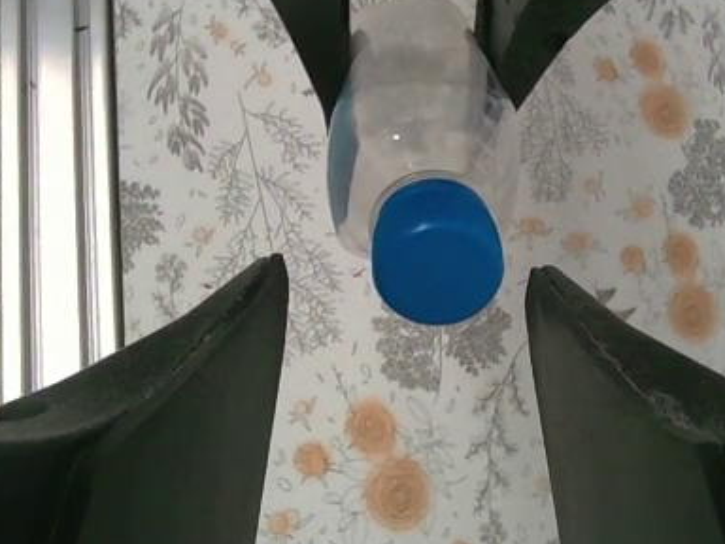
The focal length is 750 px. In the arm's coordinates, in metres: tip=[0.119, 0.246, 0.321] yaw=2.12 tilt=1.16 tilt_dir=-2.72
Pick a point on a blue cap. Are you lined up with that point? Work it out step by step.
Blue cap: pixel (440, 250)
Going straight down, the gripper lands at: (386, 290)
Error right in the picture ≈ 0.010 m
Error up in the picture ≈ 0.009 m
Picture right, in the arm's axes = (cos(yaw), sin(yaw)) = (cos(2.12), sin(2.12)) = (-0.522, 0.853)
Picture up, in the arm's axes = (-sin(yaw), cos(yaw)) = (-0.853, -0.522)
Move = error right * picture right + error up * picture up = 0.010 * (-0.522, 0.853) + 0.009 * (-0.853, -0.522) = (-0.013, 0.004) m
Target = tip + move = (0.119, 0.246) + (-0.013, 0.004) = (0.106, 0.250) m
Distance to move = sqrt((-0.013)^2 + 0.004^2) = 0.014 m
Lined up (within 0.02 m)? 0.014 < 0.02, so yes
